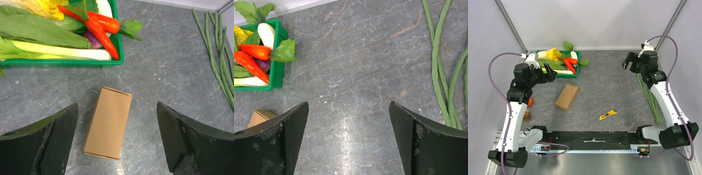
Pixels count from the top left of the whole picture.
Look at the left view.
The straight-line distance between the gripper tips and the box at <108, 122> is 244 millimetres.
